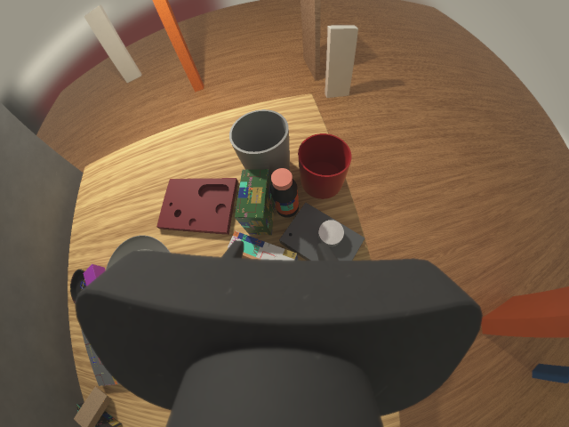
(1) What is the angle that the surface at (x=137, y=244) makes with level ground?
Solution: 35°
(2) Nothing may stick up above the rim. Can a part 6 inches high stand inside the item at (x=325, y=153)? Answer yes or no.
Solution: no
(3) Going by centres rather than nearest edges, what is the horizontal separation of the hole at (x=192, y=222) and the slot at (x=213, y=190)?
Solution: 3 inches
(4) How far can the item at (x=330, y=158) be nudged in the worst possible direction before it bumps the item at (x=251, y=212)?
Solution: 2 inches
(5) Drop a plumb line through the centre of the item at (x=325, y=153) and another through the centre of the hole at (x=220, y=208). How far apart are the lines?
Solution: 8 inches
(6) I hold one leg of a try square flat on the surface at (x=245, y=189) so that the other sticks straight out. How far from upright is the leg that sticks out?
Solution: 0°
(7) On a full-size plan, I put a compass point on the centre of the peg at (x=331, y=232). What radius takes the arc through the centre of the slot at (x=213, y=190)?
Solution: 9 inches
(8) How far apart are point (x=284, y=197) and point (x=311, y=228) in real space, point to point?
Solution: 3 inches
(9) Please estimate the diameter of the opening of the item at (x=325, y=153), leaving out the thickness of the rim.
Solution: 3 inches
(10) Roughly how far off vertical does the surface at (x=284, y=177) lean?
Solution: 90°
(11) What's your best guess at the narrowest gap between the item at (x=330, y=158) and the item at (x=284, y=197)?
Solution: 1 inch
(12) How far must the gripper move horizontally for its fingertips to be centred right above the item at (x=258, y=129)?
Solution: 9 inches
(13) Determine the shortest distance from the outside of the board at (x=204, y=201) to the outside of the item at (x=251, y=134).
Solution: 1 inch
